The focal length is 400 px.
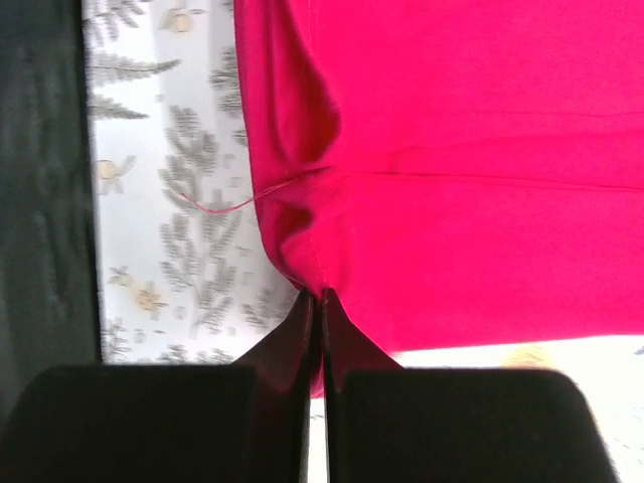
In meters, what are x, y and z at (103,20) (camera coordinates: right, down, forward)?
(-0.094, -0.096, 0.167)

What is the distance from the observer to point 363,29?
178 millimetres

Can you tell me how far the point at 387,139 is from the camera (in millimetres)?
190

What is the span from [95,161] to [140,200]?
0.026m

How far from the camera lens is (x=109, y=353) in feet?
0.641

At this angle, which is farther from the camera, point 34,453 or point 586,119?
point 586,119

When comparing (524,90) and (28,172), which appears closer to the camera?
(28,172)

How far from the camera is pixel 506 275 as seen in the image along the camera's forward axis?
0.692 feet

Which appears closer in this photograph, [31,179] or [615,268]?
[31,179]

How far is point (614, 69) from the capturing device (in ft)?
0.649

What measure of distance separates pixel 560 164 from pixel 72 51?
0.238 meters

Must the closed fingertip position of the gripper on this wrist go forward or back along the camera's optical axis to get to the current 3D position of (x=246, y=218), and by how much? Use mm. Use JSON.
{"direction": "forward", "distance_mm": 43}

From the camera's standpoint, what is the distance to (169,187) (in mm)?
184

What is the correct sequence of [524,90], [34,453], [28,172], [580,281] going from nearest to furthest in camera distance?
1. [34,453]
2. [28,172]
3. [524,90]
4. [580,281]

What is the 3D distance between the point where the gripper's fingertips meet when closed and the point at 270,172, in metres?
0.067

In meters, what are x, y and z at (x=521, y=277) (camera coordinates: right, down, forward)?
(0.108, 0.017, 0.212)

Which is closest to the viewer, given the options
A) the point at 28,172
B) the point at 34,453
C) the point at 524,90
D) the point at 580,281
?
the point at 34,453

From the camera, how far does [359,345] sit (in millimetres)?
90

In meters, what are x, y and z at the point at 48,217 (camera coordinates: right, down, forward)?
(-0.125, -0.013, 0.179)

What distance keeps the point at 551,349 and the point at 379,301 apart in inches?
4.62

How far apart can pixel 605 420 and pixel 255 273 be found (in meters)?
0.244

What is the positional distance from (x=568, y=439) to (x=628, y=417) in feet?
0.996

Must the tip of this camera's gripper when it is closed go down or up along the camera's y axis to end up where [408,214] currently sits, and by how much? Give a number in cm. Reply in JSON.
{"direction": "up", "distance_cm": 3.5}

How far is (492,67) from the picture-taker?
19.0 centimetres

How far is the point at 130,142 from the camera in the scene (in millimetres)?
178

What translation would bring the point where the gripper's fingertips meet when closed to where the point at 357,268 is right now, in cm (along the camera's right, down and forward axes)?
(1.9, -0.8, 4.8)

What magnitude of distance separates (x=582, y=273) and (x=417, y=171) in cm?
11.3
